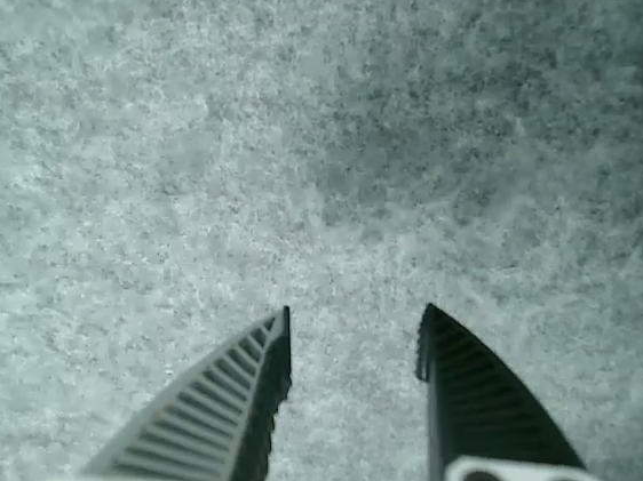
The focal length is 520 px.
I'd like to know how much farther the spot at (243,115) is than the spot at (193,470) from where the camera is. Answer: Approximately 7.1 cm
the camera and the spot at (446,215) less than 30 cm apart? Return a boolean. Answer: True
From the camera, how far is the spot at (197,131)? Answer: Approximately 15.2 cm
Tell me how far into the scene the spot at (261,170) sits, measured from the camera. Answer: Approximately 15.7 cm
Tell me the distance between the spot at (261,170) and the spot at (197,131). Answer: Approximately 2.2 cm
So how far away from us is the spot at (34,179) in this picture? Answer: Approximately 15.7 cm
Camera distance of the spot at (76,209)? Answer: Approximately 16.1 cm
